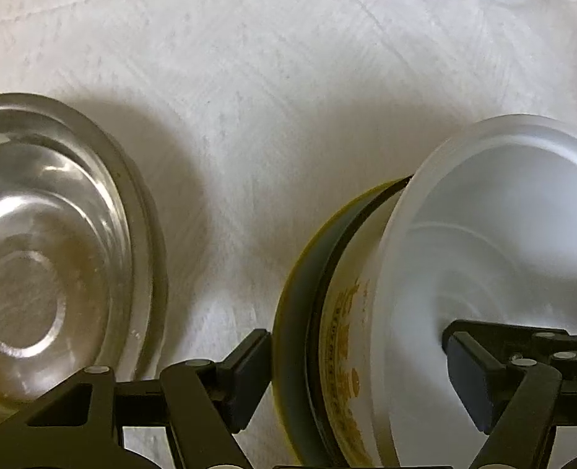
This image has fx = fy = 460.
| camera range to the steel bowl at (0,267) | 214 mm |
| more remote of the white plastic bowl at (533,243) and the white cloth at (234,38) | the white cloth |
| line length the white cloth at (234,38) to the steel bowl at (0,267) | 195 mm |
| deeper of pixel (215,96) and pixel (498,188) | pixel (215,96) |
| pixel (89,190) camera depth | 205 mm |
